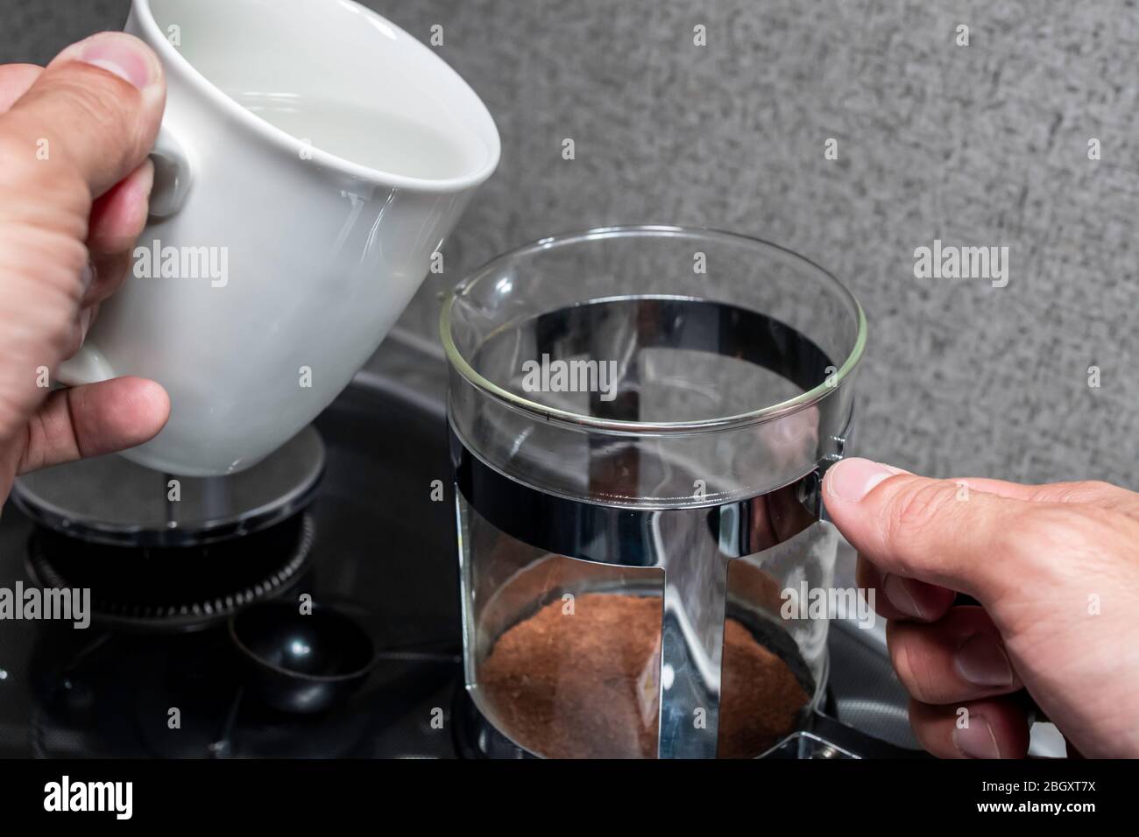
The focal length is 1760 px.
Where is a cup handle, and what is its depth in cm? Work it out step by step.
Location: (160, 207)
Edges: (76, 385), (181, 146)
Size in pixels = sqrt((181 - 76)**2 + (385 - 146)**2) = 261 px
Actual size ~ 5.9 cm
Depth = focal length * actual size / size in pixels = 1760 * 5.9 / 261 = 39.8 cm
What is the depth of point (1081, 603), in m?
0.389
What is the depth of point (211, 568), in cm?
53.4
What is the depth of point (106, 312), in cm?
42.5
